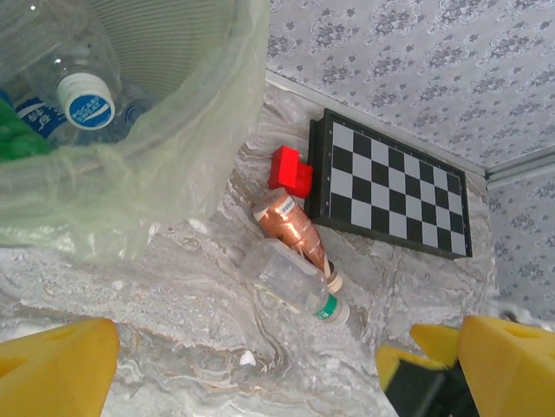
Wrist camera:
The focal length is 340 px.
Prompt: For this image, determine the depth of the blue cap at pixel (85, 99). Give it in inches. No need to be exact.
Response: 8 in.

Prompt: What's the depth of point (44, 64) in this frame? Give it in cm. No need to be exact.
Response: 21 cm.

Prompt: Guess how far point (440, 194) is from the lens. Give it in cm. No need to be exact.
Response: 64 cm.

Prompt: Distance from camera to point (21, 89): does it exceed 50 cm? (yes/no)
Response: No.

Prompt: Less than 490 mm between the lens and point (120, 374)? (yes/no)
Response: Yes.

